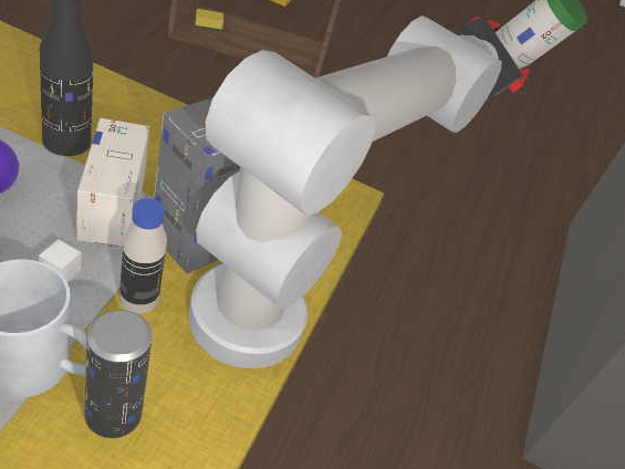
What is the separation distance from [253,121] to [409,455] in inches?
45.69

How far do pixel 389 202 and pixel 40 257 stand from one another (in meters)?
1.445

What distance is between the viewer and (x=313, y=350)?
1702mm

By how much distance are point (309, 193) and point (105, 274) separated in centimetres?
33.2

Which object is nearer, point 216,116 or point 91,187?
point 216,116

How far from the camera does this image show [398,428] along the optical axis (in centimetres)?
160.9

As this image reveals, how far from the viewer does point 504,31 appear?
40.07 inches

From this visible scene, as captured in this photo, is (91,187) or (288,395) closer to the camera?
(91,187)

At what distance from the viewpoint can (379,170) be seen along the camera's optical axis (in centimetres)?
221.9

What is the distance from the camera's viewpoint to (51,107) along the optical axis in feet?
2.902

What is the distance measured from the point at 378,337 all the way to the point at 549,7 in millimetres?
983

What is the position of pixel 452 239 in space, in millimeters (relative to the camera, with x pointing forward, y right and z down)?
(2081, 393, 14)

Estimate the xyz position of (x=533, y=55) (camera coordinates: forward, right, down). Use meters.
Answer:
(1.013, 0.301, -0.243)

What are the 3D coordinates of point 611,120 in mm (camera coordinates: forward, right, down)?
(2747, 1101, -422)

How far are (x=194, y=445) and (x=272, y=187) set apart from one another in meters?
0.273

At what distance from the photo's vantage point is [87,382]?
0.642 metres

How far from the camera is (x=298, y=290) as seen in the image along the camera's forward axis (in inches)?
28.43

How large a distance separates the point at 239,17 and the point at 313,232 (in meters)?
2.131

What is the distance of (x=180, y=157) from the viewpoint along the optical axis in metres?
0.762

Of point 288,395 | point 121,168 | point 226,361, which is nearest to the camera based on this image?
point 226,361

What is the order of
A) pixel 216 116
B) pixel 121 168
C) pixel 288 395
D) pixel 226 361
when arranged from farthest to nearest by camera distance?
pixel 288 395
pixel 121 168
pixel 226 361
pixel 216 116

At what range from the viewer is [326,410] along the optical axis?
1598 mm

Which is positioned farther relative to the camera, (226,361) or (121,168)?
(121,168)
